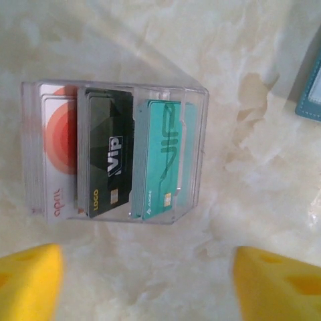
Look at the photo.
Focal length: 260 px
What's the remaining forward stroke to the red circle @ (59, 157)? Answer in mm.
About 93 mm, forward only.
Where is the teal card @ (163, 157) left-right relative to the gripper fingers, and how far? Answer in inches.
Something like 0.5 in to the right.
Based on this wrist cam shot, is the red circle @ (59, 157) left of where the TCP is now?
Yes
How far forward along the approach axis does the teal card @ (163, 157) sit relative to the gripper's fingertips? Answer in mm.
108 mm in the pointing direction.
